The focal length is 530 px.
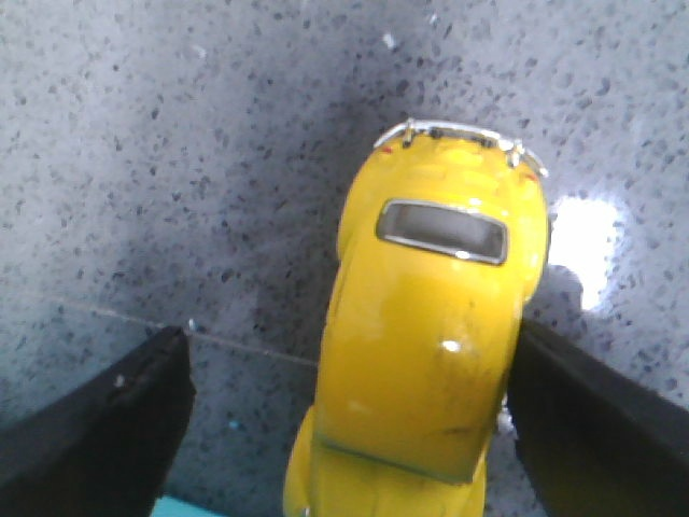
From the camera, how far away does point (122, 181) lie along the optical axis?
0.146m

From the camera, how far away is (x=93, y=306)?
150mm

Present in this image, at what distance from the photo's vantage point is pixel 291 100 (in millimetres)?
135

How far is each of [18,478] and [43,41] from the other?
0.128 m

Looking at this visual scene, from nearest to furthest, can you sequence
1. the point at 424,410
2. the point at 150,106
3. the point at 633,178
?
the point at 424,410 < the point at 633,178 < the point at 150,106

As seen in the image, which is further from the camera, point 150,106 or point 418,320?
point 150,106

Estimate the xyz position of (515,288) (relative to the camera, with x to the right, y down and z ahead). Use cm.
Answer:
(3.0, 0.9, 9.4)

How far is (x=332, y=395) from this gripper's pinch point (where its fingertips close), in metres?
0.024

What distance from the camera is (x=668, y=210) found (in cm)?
12.1

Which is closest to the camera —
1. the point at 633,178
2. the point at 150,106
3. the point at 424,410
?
the point at 424,410

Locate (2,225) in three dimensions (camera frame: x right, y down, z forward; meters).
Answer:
(-0.098, -0.003, 0.154)

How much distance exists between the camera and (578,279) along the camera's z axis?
125mm

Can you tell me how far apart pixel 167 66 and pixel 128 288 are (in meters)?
0.061

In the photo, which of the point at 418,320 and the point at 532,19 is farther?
the point at 532,19

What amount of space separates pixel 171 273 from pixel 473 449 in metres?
0.092

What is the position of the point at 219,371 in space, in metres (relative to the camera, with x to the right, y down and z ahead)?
(-0.034, 0.036, 0.145)

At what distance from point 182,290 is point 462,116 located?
0.086m

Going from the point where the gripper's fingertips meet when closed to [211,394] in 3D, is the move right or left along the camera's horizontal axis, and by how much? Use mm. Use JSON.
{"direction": "left", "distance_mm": 36}

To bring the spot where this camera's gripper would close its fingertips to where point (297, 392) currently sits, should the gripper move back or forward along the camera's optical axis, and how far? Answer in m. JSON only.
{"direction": "forward", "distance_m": 0.024}

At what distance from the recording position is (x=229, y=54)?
5.40 inches

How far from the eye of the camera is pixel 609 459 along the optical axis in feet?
0.240

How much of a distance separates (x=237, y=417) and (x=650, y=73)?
13.2cm

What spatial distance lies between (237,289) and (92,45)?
2.99 inches

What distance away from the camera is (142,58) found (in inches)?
5.57

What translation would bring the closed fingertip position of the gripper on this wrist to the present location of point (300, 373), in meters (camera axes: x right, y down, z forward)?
(-0.011, 0.003, 0.024)

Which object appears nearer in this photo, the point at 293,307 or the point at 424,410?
the point at 424,410

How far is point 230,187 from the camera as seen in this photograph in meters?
0.140
